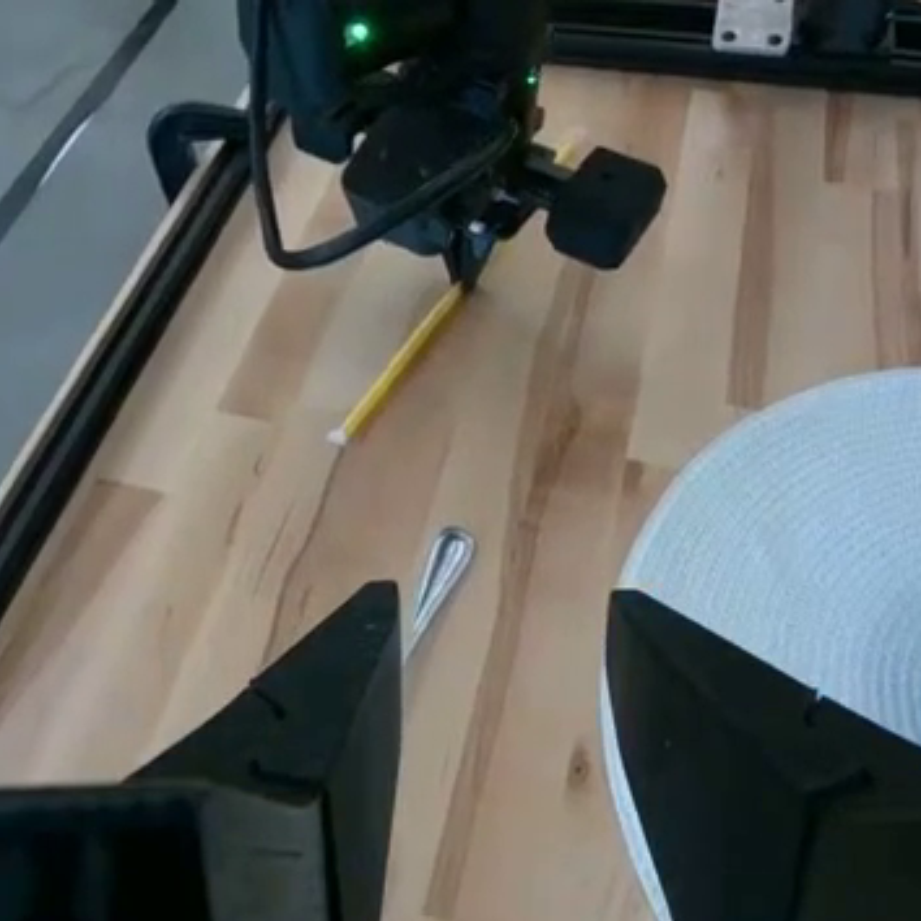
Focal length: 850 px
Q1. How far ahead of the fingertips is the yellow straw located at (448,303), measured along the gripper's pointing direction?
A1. 387 millimeters.

